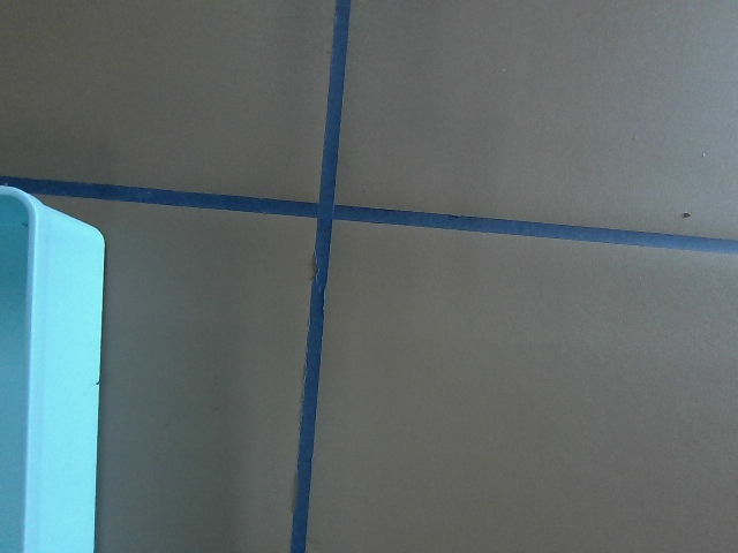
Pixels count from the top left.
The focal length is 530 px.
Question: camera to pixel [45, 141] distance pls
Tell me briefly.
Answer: Maybe 347 mm.

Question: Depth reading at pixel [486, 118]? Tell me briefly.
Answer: About 371 mm from the camera.

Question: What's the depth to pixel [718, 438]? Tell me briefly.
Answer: Around 385 mm.

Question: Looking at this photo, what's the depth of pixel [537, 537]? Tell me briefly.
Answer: Approximately 374 mm.

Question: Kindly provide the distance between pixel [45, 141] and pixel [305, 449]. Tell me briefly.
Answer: Just about 266 mm.

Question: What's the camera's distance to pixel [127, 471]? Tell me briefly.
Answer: 351 mm or so.

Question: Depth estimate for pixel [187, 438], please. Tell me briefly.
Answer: Depth: 355 mm.

